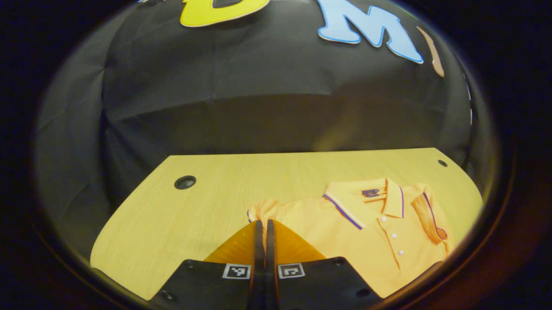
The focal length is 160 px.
Which is nearest the camera out of the pale wood-grain tabletop at column 186, row 208 and the orange polo shirt at column 379, row 238? the orange polo shirt
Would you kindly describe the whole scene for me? A wide-angle view shows a pale wooden table with a yellow-orange collared shirt lying on it, in front of a dark cloth backdrop. Large yellow and blue letters are partly visible at the top. The gripper's orange fingers and black-and-white markers are at the bottom of the view.
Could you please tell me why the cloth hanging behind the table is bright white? It's actually black or very dark.
Not the pixel distance, the real one: how far is the pale wood-grain tabletop at column 186, row 208 from the spot at pixel column 267, row 87? Round it. 34 centimetres
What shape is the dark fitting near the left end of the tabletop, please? It is round, appearing as a slightly flattened oval from this angle.
Of the spot at pixel column 384, row 122 and the spot at pixel column 182, row 242, which is a longer way from the camera? the spot at pixel column 384, row 122
